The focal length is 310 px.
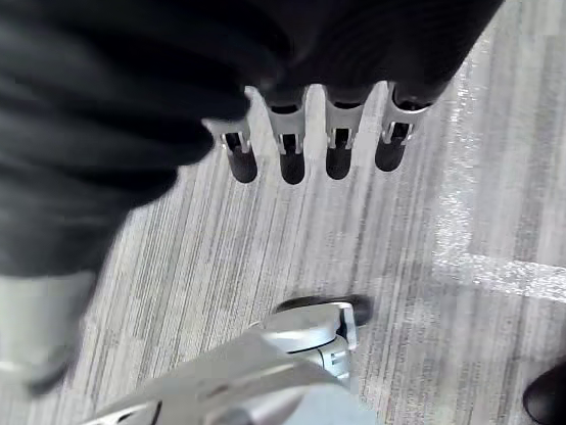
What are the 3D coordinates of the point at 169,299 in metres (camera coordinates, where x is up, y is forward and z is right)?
(-0.207, 0.721, -0.268)

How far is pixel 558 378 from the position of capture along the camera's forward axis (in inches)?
18.04

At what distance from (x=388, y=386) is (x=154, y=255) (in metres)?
0.585

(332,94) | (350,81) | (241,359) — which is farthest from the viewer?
(241,359)

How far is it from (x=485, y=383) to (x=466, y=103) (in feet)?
1.590

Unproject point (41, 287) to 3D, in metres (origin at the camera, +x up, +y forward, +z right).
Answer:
(-0.024, 0.099, -0.078)

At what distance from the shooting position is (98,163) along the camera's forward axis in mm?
76

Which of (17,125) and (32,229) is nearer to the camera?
(17,125)

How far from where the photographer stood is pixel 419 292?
54.5 cm

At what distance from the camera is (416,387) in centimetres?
52.2

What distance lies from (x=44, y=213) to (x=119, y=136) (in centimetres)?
3.7

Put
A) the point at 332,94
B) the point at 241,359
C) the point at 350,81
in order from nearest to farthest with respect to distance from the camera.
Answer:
the point at 350,81
the point at 332,94
the point at 241,359

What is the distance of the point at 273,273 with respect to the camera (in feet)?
2.107

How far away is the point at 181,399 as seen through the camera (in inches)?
6.71

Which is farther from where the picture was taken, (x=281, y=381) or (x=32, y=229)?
(x=281, y=381)

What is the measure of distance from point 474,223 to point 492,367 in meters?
0.239

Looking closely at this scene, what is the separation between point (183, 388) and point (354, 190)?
496 millimetres

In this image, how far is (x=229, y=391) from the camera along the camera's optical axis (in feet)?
0.515

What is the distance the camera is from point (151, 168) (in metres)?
0.078

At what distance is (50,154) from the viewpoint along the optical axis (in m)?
0.062

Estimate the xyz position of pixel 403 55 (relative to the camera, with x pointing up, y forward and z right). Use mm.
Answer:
(37, 75, 29)

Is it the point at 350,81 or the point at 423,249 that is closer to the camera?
the point at 350,81
